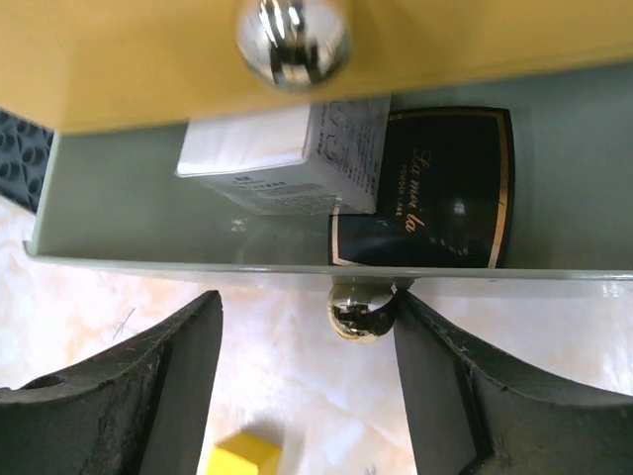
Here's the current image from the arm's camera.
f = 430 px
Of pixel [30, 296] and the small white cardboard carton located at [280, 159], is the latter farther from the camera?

no

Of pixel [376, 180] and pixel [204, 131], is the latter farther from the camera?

no

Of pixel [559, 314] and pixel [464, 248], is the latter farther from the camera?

no

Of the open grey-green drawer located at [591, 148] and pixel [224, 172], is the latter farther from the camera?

no

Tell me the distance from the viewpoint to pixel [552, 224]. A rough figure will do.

169mm

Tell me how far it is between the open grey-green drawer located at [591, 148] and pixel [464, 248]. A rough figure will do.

71mm

